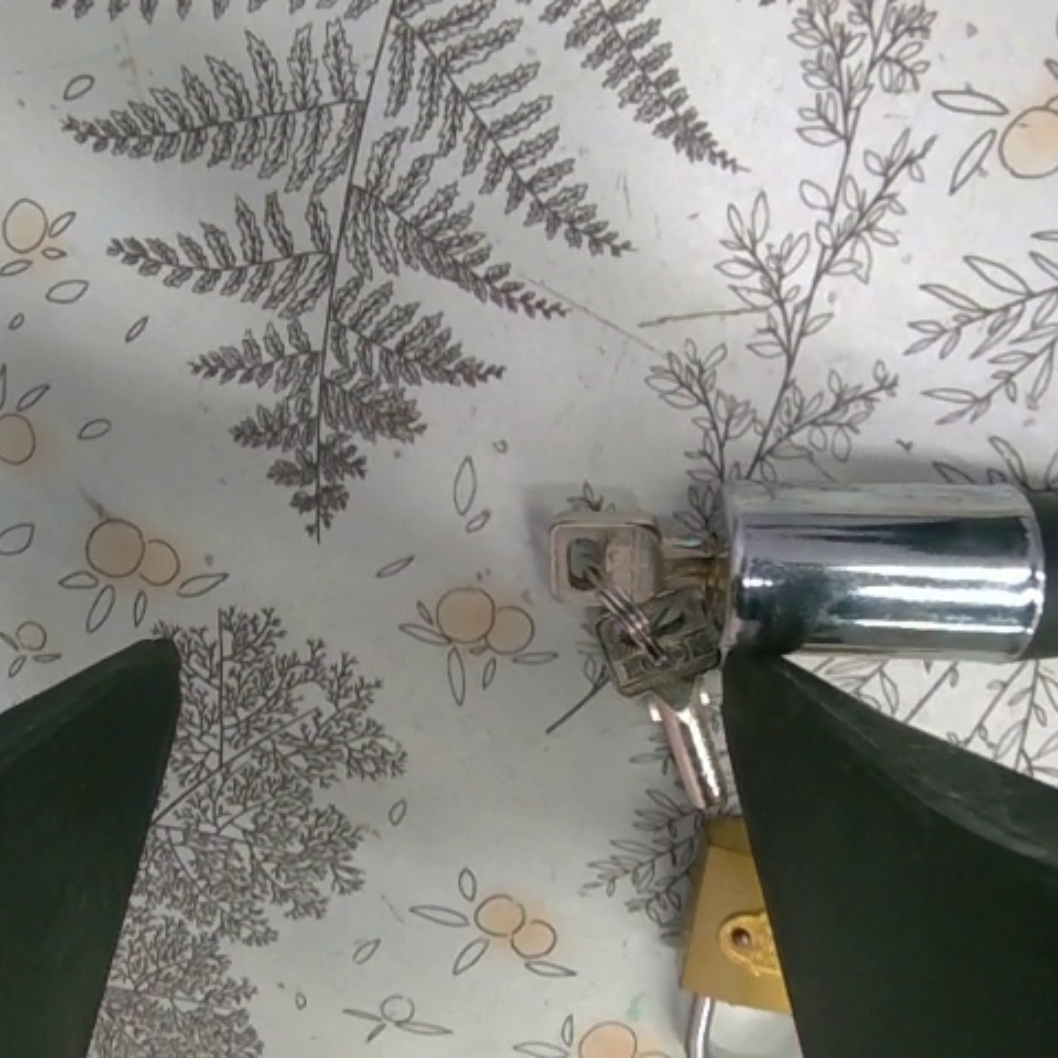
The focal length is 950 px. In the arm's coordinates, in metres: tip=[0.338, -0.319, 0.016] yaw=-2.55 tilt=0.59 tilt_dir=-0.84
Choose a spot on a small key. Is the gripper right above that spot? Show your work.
Small key: at (657, 660)
Going straight down, the gripper lands at: (457, 637)
Error right in the picture ≈ 0.033 m
Error up in the picture ≈ -0.003 m
Picture right, in the arm's axes = (cos(yaw), sin(yaw)) = (cos(-2.55), sin(-2.55)) = (-0.830, -0.558)
Picture up, in the arm's axes = (-sin(yaw), cos(yaw)) = (0.558, -0.830)
Move = error right * picture right + error up * picture up = 0.033 * (-0.830, -0.558) + (-0.003) * (0.558, -0.830) = (-0.029, -0.016) m
New position = tip + move = (0.338, -0.319) + (-0.029, -0.016) = (0.309, -0.335) m
Distance to move = sqrt((-0.029)^2 + (-0.016)^2) = 0.033 m
Lined up (within 0.02 m)? 0.033 >= 0.02, so no
